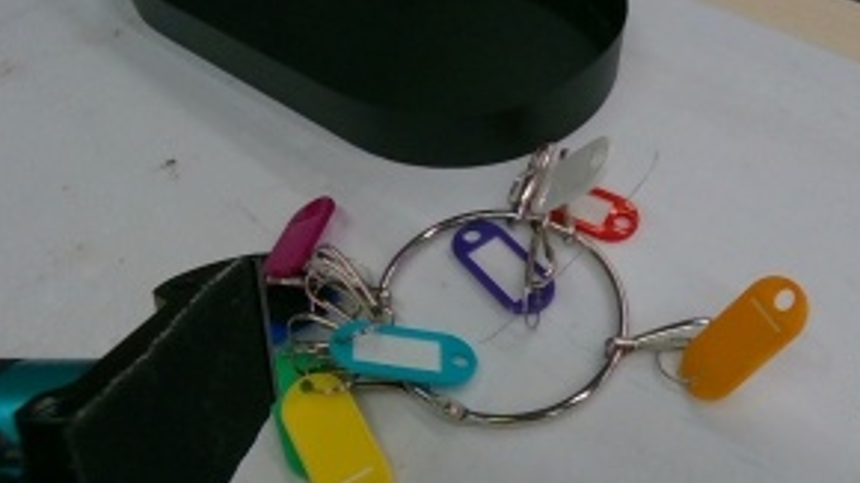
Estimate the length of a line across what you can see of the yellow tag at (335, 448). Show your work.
Real size ≈ 2.3 cm
Edges: (300, 467), (371, 430)
Apparent size = √((371 - 300)² + (467 - 430)²) = 80 px
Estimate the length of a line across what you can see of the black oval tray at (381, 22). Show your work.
Real size ≈ 23.0 cm
Edges: (161, 34), (621, 34)
Apparent size = 621 - 161 = 460 px
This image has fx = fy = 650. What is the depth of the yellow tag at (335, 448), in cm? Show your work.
Distance from the camera = focal length · real size / apparent size = 650 · 2.3 / 80 = 18.7 cm
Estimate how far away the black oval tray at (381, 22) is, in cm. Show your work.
Distance from the camera = focal length · real size / apparent size = 650 · 23.0 / 460 = 32.5 cm
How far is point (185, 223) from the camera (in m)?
0.259
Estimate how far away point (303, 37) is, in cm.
32.8
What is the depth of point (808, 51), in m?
0.313
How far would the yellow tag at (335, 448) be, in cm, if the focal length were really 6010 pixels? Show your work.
Distance from the camera = focal length · real size / apparent size = 6010 · 2.3 / 80 = 172.8 cm
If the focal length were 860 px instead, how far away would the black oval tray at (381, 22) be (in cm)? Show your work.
Distance from the camera = focal length · real size / apparent size = 860 · 23.0 / 460 = 43.0 cm
